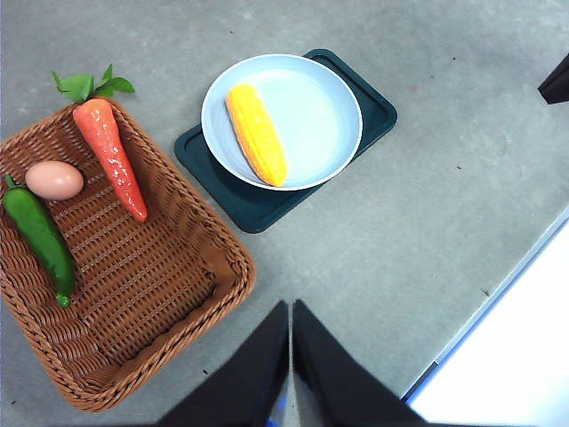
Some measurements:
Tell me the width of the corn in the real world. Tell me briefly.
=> Around 4.9 cm, I'd say.
